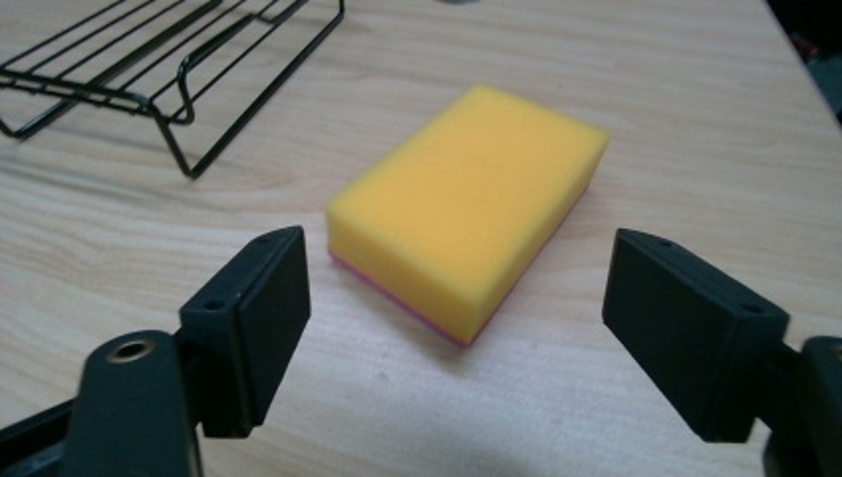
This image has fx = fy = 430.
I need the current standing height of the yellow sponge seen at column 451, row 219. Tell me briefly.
Its top is 32 millimeters up.

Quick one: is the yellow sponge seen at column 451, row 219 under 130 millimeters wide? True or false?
true

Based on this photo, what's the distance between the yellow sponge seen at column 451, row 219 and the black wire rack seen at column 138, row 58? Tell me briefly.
Close to 256 millimeters.

